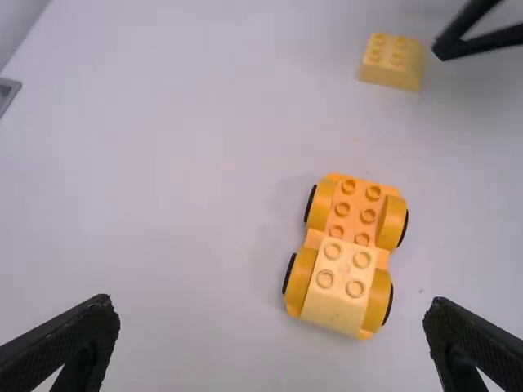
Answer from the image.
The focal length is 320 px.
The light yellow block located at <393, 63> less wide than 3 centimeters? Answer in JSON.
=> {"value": false}
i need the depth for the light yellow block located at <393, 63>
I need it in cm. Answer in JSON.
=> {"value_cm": 24.1}
